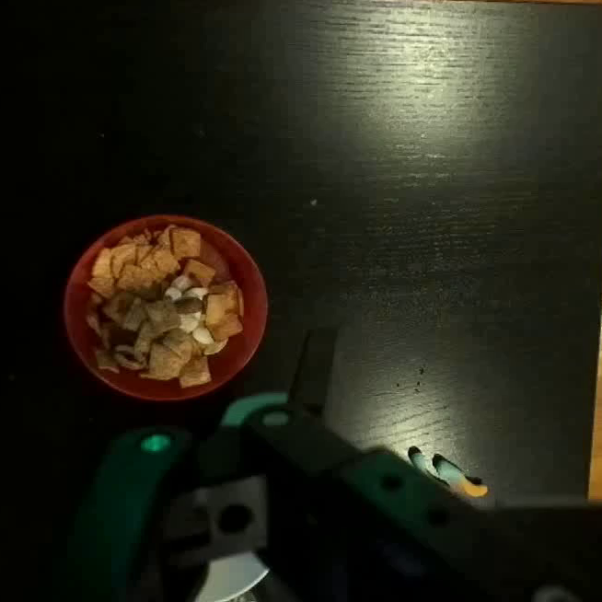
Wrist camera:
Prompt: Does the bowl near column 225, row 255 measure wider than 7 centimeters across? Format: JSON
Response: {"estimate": true}

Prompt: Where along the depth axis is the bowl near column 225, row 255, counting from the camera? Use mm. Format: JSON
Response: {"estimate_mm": 457}

